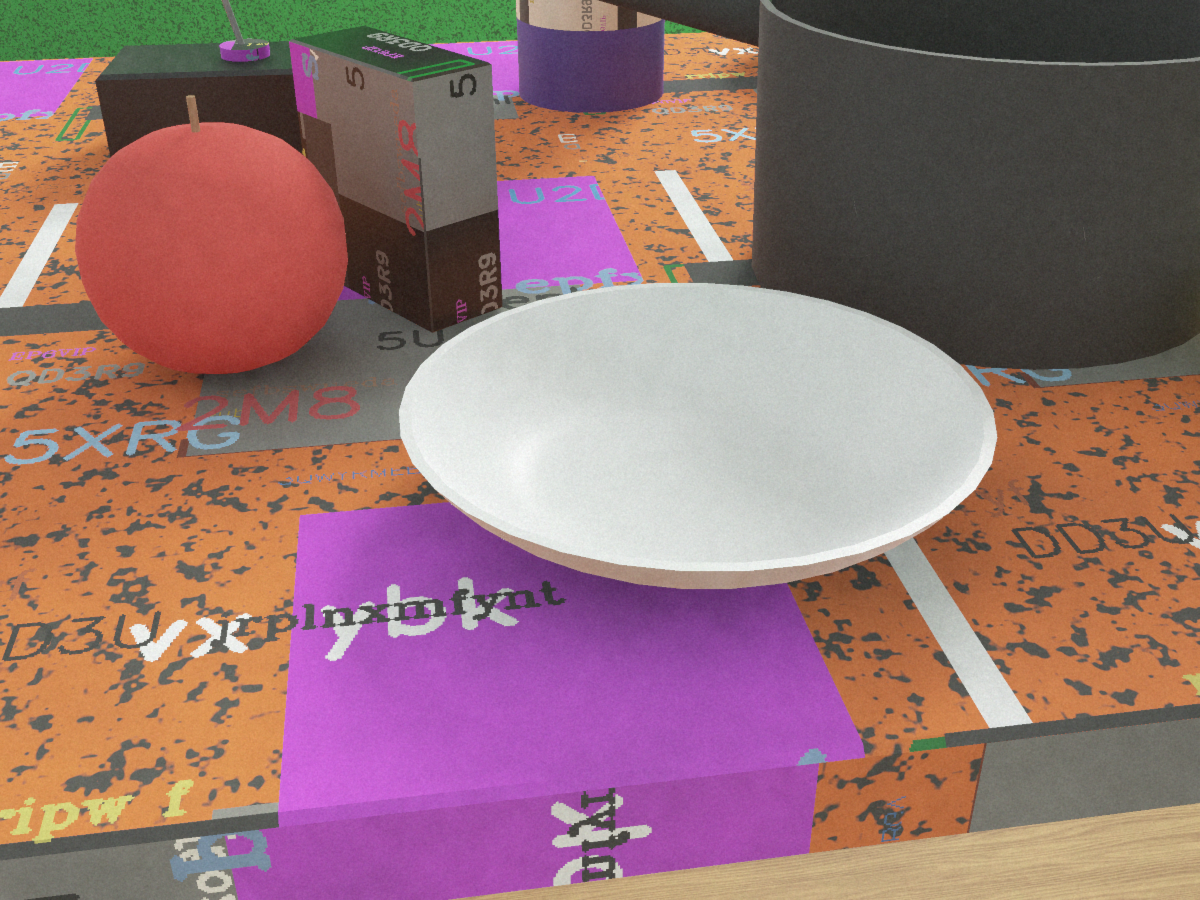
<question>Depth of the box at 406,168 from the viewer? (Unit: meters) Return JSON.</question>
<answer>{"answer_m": 0.407}</answer>
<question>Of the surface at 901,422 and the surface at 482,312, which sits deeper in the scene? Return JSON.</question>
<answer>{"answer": "surface at 482,312"}</answer>
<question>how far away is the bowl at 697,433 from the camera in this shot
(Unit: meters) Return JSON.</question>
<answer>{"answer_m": 0.365}</answer>
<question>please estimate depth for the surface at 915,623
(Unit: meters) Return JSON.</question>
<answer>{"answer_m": 0.298}</answer>
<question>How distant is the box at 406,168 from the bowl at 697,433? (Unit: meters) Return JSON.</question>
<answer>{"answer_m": 0.129}</answer>
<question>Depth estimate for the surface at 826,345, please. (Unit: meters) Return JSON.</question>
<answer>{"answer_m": 0.380}</answer>
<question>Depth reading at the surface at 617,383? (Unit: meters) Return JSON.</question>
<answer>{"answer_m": 0.383}</answer>
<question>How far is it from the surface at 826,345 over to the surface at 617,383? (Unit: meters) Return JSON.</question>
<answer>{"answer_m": 0.062}</answer>
